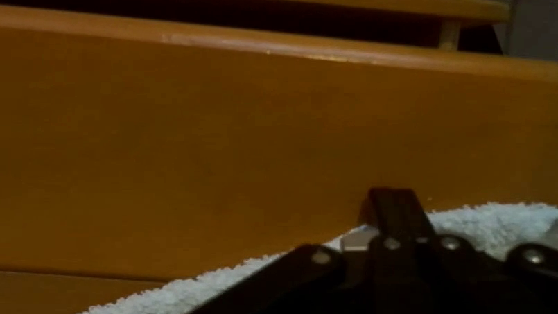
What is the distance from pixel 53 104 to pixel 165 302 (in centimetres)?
7.7

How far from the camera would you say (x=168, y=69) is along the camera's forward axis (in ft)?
0.56

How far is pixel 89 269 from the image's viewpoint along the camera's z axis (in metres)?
0.18

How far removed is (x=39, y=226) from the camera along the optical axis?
18.0 centimetres

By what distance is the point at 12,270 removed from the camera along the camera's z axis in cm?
18.4

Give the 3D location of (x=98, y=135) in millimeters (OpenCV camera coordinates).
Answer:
(-60, -7, 174)

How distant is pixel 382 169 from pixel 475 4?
0.15 metres

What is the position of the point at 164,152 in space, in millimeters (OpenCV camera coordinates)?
(-39, -1, 175)

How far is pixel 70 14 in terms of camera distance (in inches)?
6.83

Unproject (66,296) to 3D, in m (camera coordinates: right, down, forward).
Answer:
(-0.076, 0.050, 0.186)

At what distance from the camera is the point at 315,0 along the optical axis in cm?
27.9

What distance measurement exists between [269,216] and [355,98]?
51 millimetres

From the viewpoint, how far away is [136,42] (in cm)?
16.9

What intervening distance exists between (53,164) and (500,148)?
0.15 m

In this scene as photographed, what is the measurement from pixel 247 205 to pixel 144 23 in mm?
71

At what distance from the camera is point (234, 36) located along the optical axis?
172mm

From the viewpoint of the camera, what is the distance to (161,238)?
0.18 metres

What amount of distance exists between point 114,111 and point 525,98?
5.52 inches
